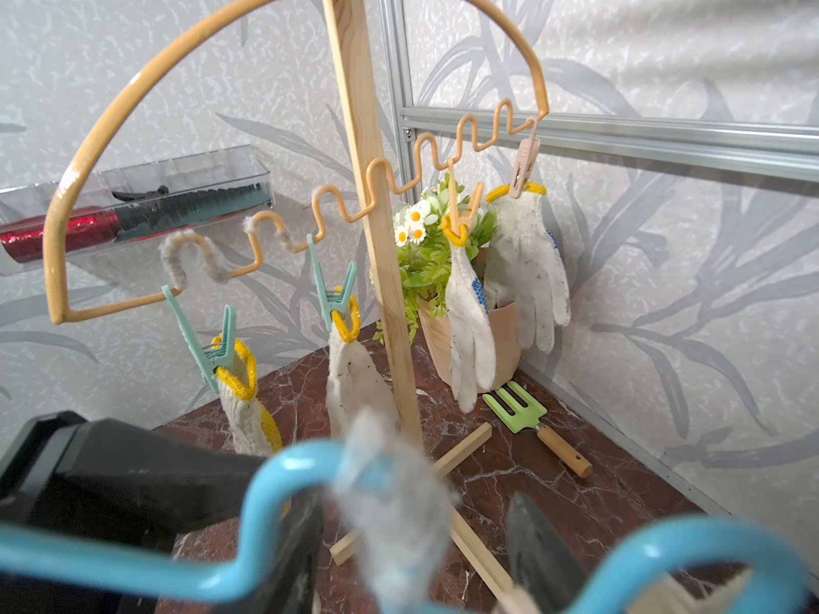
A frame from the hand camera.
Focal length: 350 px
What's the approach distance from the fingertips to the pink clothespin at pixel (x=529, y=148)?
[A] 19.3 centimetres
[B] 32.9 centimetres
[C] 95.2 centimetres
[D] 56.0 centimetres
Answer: [B]
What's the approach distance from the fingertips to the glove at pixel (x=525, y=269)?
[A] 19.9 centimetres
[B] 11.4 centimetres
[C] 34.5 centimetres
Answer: [C]
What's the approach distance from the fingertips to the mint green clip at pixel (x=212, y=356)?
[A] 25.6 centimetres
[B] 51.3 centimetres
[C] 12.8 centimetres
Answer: [C]
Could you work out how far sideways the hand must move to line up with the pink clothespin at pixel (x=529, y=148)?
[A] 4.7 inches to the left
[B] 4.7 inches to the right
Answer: [B]
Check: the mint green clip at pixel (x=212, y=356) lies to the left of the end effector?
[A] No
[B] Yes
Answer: [B]
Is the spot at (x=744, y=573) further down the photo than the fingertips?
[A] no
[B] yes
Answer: [B]
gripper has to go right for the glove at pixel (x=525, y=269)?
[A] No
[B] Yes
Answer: [B]
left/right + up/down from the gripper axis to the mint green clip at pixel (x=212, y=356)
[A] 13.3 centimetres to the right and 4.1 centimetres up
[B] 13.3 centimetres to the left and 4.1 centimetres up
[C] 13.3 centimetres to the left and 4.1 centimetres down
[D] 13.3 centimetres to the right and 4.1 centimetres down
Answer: [C]
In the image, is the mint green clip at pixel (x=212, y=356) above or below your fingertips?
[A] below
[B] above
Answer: [B]
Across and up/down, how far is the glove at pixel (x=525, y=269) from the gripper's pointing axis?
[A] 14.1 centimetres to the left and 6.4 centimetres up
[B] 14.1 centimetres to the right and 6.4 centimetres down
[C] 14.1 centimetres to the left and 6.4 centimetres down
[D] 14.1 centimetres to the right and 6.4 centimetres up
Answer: [B]
